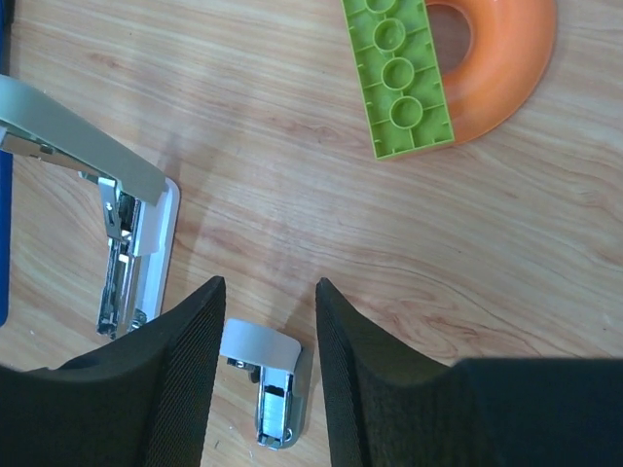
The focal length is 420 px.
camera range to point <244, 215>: 23.6 centimeters
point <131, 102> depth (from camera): 25.1 centimeters
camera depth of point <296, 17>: 21.4 centimeters
